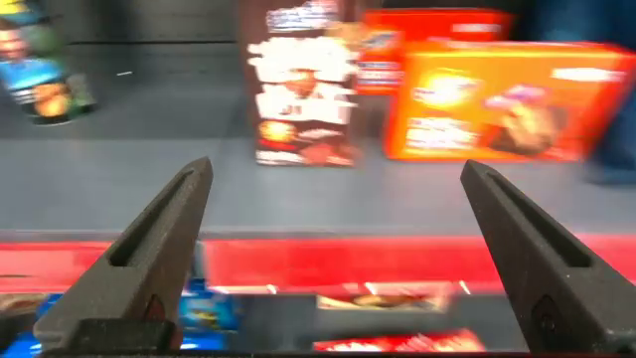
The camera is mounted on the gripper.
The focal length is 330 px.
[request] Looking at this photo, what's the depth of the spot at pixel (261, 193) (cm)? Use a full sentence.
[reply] The z-distance from the camera to the spot at pixel (261, 193) is 27.9 centimetres.
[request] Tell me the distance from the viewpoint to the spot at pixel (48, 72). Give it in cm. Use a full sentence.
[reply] Judging by eye, the spot at pixel (48, 72) is 34.7 centimetres from the camera.
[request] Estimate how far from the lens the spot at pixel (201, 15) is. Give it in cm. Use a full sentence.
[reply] The distance from the camera to the spot at pixel (201, 15) is 44.4 centimetres.
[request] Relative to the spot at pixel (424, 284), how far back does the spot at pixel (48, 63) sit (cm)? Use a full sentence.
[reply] The depth gap between the spot at pixel (424, 284) and the farther spot at pixel (48, 63) is 8.7 centimetres.
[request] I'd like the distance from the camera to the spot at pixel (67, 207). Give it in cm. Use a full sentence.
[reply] The distance from the camera to the spot at pixel (67, 207) is 26.7 centimetres.
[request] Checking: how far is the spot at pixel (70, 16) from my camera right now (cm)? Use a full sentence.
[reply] From the viewpoint of this photo, the spot at pixel (70, 16) is 43.6 centimetres away.
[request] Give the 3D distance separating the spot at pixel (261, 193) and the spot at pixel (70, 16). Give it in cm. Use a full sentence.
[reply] The spot at pixel (261, 193) and the spot at pixel (70, 16) sit about 40.0 centimetres from each other.
